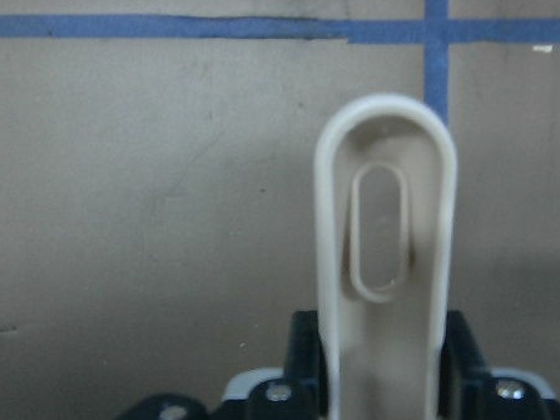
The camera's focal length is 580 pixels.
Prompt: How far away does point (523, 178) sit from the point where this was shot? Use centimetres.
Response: Roughly 23.6 cm.

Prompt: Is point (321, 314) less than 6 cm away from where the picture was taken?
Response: No

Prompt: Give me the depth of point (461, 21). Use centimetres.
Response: Close to 23.6 cm.

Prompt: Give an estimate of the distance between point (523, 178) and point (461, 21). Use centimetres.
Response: 7.0 cm

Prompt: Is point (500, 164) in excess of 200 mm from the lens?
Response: Yes

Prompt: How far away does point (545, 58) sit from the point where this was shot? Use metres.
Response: I'd say 0.231 m.

